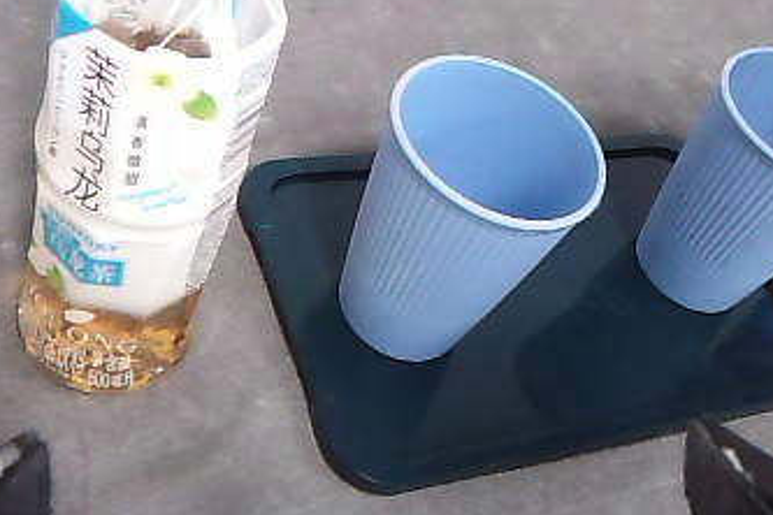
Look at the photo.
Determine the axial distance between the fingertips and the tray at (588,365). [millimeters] Roughly 300 mm
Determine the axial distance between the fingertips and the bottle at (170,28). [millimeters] Roughly 160 mm
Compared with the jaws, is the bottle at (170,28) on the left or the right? Left
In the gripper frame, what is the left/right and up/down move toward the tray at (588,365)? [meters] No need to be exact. Right 0.09 m; down 0.15 m
